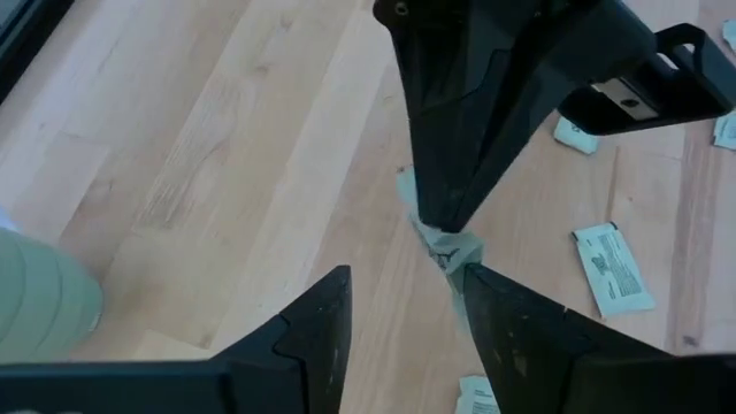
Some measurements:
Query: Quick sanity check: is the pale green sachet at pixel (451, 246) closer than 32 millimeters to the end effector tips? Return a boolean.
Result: true
